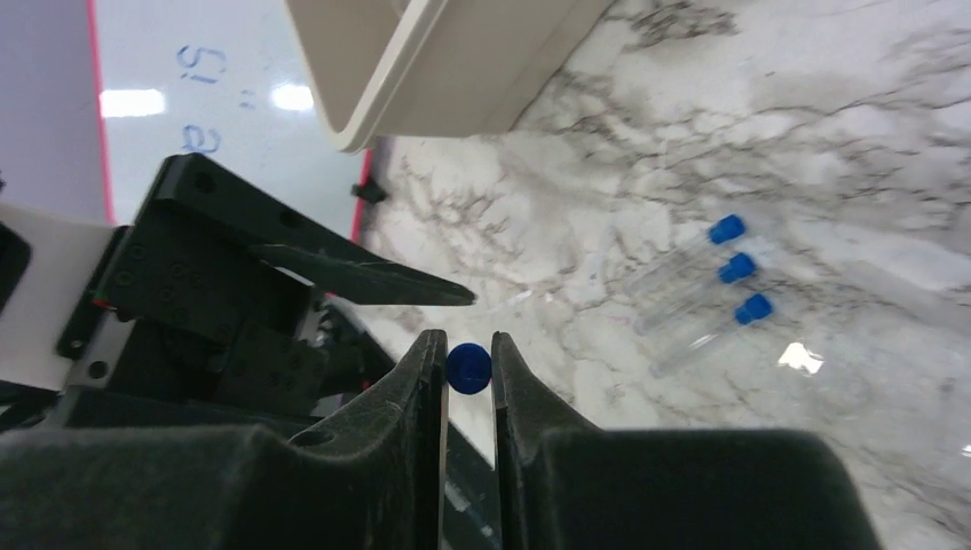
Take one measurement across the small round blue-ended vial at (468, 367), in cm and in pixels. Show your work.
True span: about 1.4 cm
Opposite edges: (468, 343), (468, 394)
Apparent span = 394 - 343 = 51 px
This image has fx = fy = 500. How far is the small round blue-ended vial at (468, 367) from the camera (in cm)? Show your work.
Depth = focal length * true span / apparent span = 500 * 1.4 / 51 = 13.7 cm
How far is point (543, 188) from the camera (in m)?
0.381
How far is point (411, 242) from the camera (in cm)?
52.6
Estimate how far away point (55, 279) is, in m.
0.160
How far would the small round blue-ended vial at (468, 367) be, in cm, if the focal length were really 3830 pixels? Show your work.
Depth = focal length * true span / apparent span = 3830 * 1.4 / 51 = 105.1 cm
